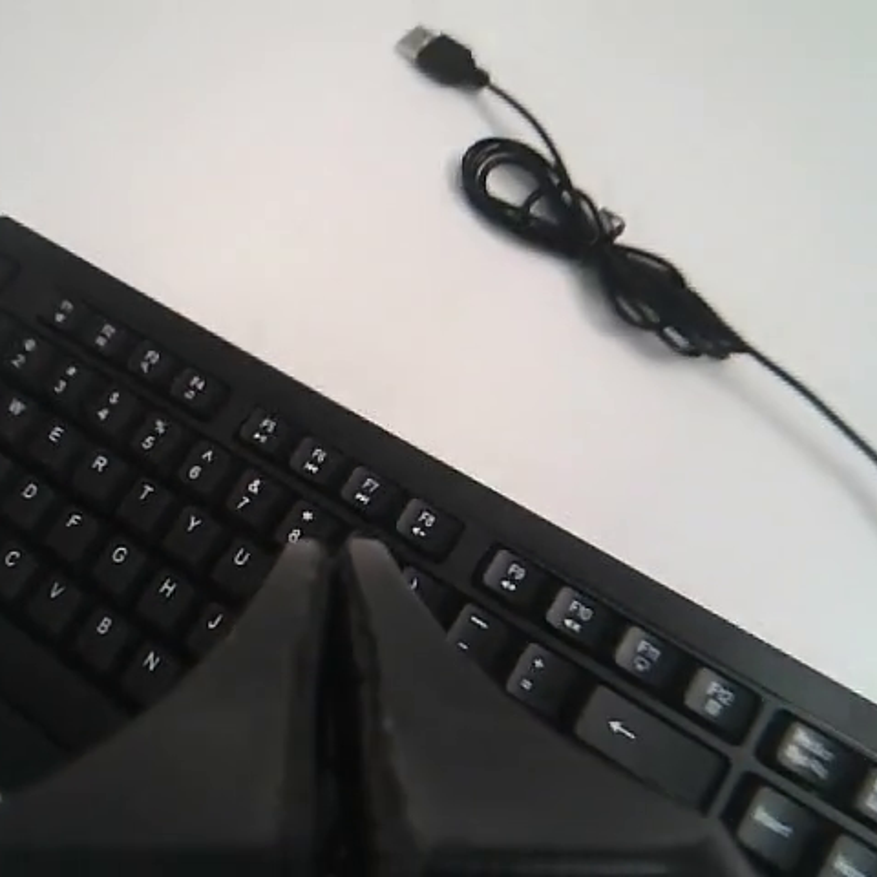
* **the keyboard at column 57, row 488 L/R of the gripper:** left
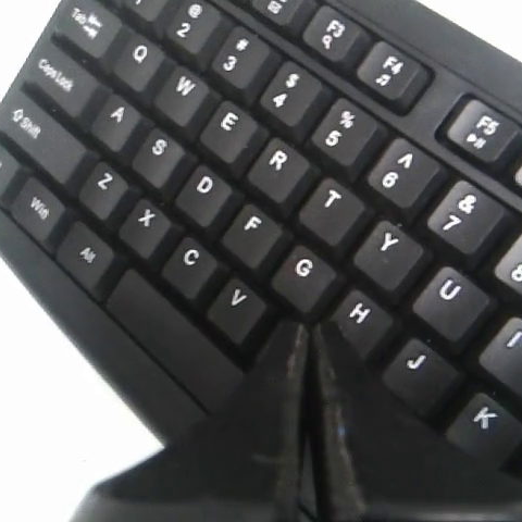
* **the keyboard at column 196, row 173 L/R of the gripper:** left
